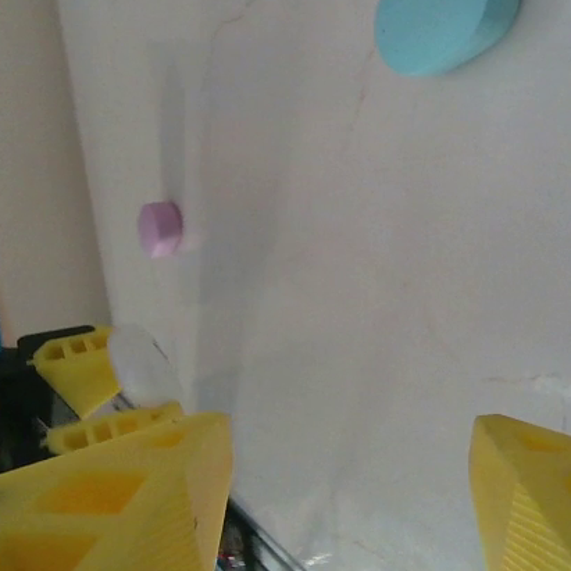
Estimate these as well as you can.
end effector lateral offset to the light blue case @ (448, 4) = Right 1.4 in.
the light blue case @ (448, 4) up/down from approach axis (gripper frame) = Up 2.4 in.
